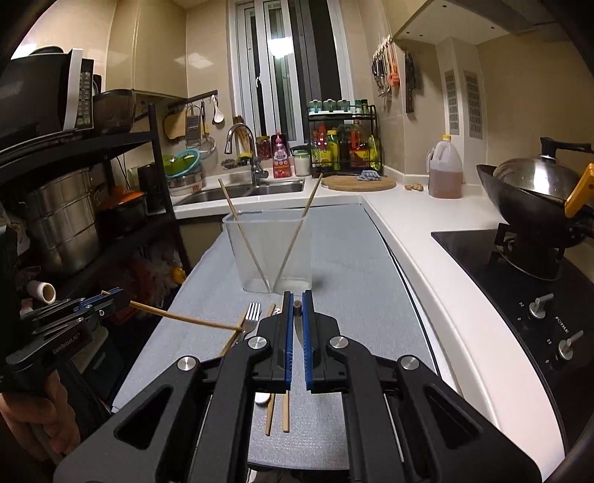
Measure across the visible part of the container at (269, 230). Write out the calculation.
Physical span ≈ 14.9 cm
Edge pixels: (233, 254), (311, 250)
Span in pixels = √((311 − 233)² + (254 − 250)²) = 78 px
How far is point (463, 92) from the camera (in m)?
0.573
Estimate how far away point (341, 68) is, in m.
1.129
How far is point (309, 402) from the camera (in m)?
0.229
